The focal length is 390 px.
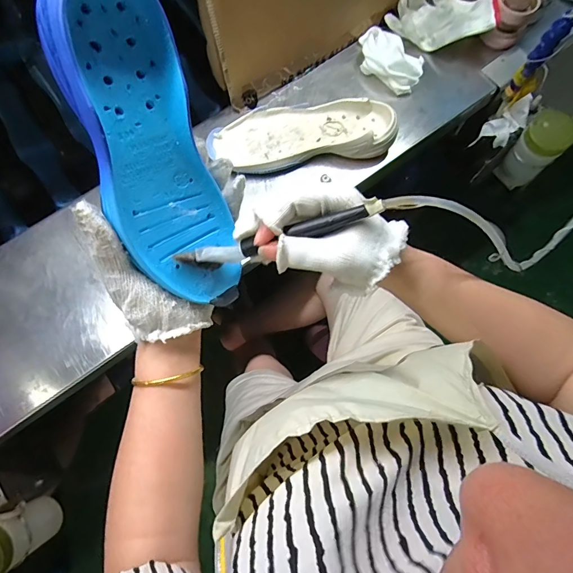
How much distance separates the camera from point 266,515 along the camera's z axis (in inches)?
8.31

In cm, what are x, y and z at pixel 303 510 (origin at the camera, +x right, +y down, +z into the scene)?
(0.8, 11.4, 19.8)

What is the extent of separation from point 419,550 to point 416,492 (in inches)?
1.27

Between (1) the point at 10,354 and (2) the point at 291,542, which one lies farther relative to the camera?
(1) the point at 10,354

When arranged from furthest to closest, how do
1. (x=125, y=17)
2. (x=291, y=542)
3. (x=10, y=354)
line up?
(x=10, y=354), (x=125, y=17), (x=291, y=542)

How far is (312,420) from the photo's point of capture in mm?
228

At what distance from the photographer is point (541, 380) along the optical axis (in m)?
0.321

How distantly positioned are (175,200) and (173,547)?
0.270 m

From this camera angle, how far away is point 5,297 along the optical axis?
55.1 cm

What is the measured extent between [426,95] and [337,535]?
66.7 cm

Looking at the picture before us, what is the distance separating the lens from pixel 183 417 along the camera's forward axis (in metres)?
0.330

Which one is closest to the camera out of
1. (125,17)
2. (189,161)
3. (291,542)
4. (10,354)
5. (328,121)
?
(291,542)

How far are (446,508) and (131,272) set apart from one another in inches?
10.35

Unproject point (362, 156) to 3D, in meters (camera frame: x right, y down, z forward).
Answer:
(0.115, -0.197, 0.586)

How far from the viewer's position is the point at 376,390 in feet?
0.953

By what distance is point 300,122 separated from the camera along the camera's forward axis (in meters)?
0.609

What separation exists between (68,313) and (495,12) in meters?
0.801

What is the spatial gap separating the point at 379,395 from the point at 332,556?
12.5 centimetres

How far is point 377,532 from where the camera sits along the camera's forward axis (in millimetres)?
202

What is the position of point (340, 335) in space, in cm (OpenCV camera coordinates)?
(9.2, 8.2, 65.5)

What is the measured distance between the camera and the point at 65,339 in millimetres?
538

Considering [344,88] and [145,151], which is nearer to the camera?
[145,151]
